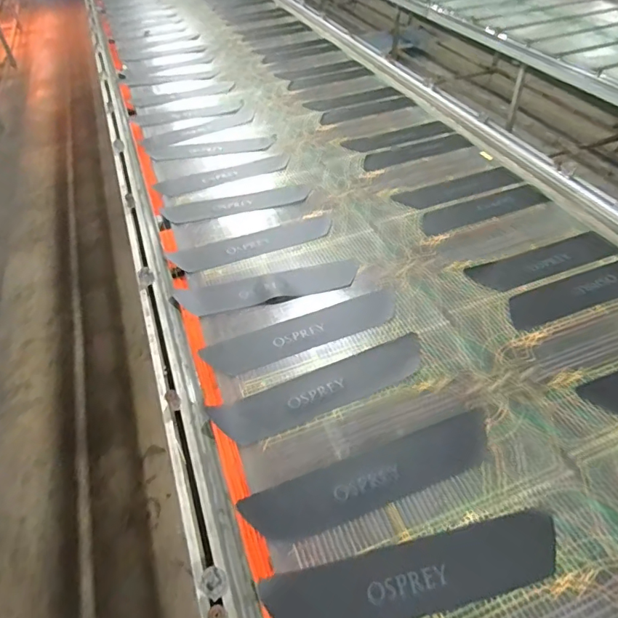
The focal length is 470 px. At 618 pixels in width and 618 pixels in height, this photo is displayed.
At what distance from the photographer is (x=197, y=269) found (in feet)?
4.11

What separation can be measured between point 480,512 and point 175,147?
5.185 ft

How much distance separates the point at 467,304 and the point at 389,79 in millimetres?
1388

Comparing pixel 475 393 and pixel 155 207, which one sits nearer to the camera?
pixel 475 393

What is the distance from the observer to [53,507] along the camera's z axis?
1.61 metres

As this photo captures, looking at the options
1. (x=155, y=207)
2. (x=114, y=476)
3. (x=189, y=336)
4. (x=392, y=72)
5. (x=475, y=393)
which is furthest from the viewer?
(x=392, y=72)

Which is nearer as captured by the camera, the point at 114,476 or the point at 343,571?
the point at 343,571

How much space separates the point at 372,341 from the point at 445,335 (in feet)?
0.53

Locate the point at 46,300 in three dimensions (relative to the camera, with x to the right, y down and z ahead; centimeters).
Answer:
(-126.6, -4.0, 225.9)

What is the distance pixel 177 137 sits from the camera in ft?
5.99

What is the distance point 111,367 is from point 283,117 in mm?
1255

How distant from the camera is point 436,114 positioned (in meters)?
1.84

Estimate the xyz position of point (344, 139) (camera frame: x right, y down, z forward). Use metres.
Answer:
(0.133, -0.623, 1.728)

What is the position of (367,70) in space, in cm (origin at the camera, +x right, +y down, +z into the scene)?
(27.6, -112.8, 221.4)

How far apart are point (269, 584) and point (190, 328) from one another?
0.57 metres

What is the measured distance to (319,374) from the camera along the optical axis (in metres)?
1.00

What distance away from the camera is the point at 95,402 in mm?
1868

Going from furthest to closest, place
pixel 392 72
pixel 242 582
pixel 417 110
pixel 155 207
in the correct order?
pixel 392 72
pixel 417 110
pixel 155 207
pixel 242 582

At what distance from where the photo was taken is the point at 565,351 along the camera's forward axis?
1.00 metres

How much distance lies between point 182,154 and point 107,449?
1116 mm

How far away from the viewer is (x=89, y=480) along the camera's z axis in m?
1.66

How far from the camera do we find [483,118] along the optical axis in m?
1.74

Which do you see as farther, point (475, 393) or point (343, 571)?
point (475, 393)
